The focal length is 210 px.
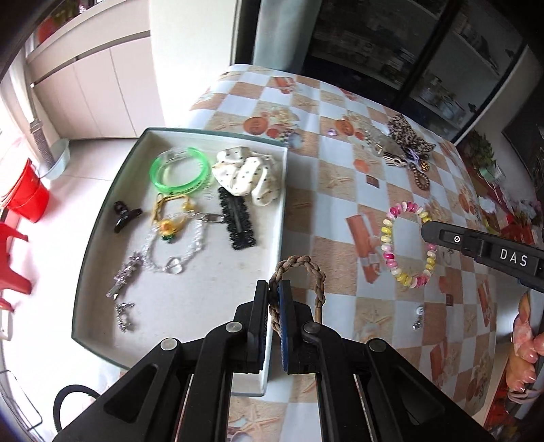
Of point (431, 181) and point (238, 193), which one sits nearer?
point (238, 193)

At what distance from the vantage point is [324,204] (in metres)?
0.275

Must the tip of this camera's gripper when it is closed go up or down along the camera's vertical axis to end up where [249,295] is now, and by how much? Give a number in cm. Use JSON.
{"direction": "down", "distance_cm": 3.1}

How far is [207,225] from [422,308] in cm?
30.8

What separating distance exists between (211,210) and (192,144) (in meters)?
0.113

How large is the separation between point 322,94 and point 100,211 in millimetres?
495

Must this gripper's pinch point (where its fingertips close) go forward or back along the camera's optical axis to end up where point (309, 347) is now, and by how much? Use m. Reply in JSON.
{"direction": "back", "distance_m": 0.063}

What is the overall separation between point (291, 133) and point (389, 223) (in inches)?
9.34

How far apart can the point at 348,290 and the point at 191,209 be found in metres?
0.206

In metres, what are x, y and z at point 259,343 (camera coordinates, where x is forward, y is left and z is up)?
(0.070, 0.006, -0.041)

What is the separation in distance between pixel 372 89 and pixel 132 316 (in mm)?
1106

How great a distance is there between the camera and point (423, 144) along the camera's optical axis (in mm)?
343

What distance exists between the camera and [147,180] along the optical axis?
9.28 inches

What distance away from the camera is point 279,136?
0.314m

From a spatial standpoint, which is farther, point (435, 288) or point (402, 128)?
point (402, 128)

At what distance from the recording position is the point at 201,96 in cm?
35.0

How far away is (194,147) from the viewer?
270 mm

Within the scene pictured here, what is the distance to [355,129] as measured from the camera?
0.367 meters

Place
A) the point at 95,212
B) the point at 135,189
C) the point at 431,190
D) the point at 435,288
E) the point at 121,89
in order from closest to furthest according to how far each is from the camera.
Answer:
the point at 135,189 < the point at 435,288 < the point at 431,190 < the point at 121,89 < the point at 95,212

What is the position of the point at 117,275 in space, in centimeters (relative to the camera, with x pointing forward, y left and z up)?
(17.9, 17.1, -4.7)

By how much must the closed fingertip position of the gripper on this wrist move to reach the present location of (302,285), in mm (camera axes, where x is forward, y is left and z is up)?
(97, -31, -24)

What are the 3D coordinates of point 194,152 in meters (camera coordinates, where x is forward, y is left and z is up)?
(0.255, 0.107, 0.108)

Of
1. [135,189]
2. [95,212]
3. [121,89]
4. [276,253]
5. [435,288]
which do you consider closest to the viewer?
[276,253]

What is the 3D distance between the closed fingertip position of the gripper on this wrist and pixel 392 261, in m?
0.101

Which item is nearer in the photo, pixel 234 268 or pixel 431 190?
pixel 234 268

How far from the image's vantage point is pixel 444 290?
0.254 meters

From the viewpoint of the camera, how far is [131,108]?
0.683 m
